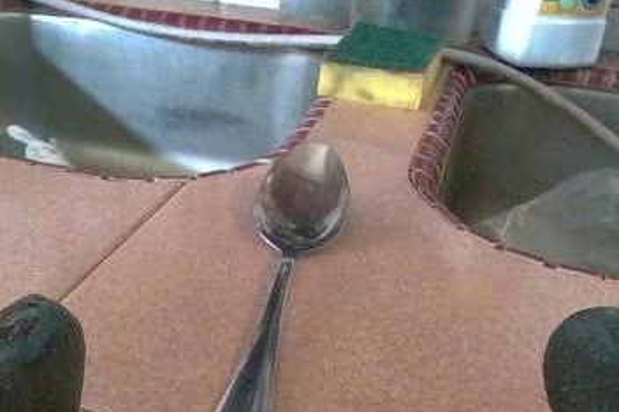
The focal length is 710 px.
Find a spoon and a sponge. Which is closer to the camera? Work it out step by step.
Spoon: pixel (301, 201), depth ≈ 28.5 cm
Sponge: pixel (387, 67), depth ≈ 44.0 cm
Comparison: 28.5 < 44.0
Closer to the camera: spoon
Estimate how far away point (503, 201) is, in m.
0.567
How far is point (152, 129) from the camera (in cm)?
67.8
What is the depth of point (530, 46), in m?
0.523
